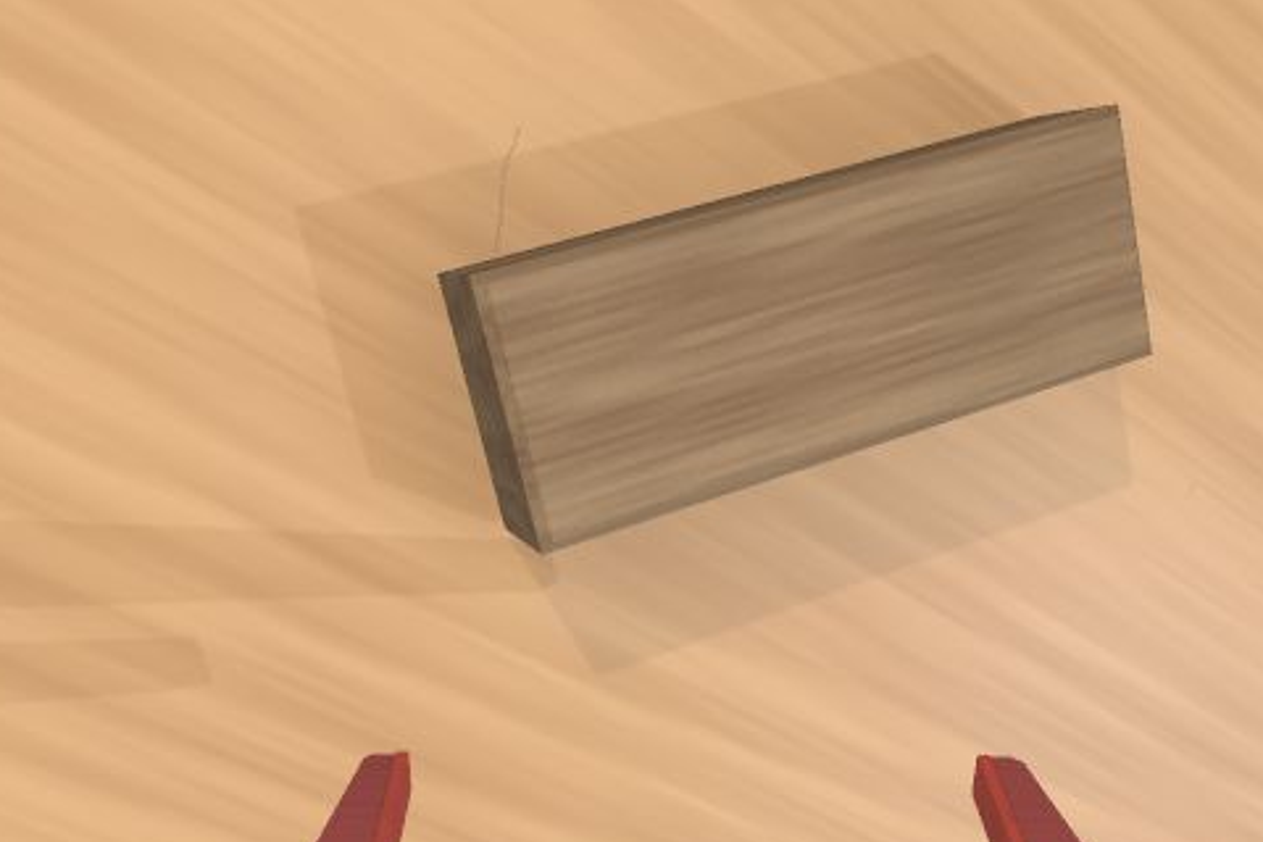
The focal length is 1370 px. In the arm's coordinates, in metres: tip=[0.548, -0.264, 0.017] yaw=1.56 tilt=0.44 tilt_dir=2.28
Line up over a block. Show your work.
Block: at (795, 322)
Where the gripper would land: (598, 686)
Offset right in the picture: about 0.017 m
Offset up in the picture: about 0.048 m
Picture right, in the arm's axes = (cos(yaw), sin(yaw)) = (cos(1.56), sin(1.56)) = (0.011, 1.000)
Picture up, in the arm's axes = (-sin(yaw), cos(yaw)) = (-1.000, 0.011)
Move = offset right * picture right + offset up * picture up = 0.017 * (0.011, 1.000) + 0.048 * (-1.000, 0.011) = (-0.048, 0.018) m
New position = tip + move = (0.548, -0.264) + (-0.048, 0.018) = (0.500, -0.246) m
Length of the move = sqrt((-0.048)^2 + 0.018^2) = 0.051 m
Lined up before moving (within 0.02 m)? 0.051 >= 0.02, so no
